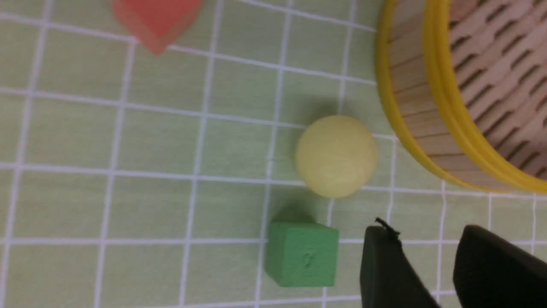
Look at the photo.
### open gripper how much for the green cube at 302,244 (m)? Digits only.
0.046

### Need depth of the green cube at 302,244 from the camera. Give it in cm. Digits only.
23.2

